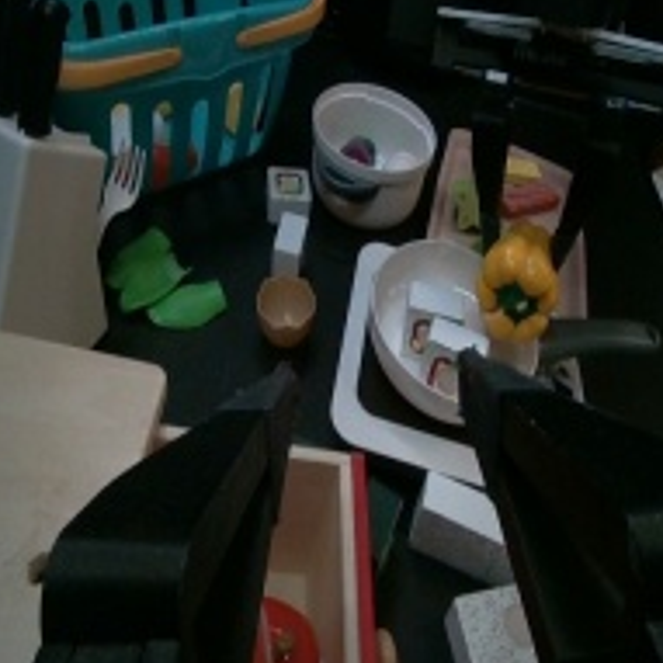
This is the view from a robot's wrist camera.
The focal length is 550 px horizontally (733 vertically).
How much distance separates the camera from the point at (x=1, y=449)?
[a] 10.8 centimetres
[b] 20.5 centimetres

b

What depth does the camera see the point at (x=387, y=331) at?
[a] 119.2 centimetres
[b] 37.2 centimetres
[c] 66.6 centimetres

b

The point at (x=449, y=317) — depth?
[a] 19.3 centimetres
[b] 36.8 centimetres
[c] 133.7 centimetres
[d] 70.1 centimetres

b

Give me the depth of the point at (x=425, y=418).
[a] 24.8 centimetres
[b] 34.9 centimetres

b

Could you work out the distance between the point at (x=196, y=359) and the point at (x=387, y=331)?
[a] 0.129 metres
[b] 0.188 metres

a

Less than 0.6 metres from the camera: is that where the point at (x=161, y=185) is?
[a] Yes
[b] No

a

